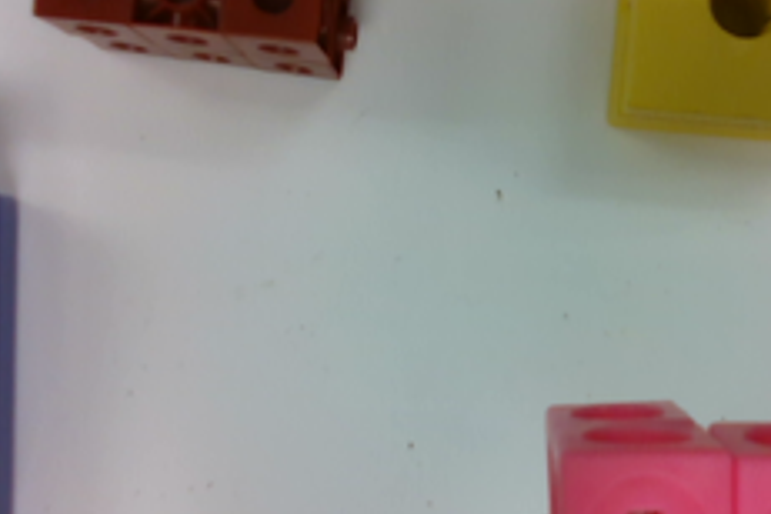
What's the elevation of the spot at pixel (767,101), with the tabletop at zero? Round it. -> 3 centimetres
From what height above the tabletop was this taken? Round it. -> 25 centimetres
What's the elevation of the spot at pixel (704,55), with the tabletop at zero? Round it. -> 3 centimetres
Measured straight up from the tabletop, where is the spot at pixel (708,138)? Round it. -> 0 centimetres
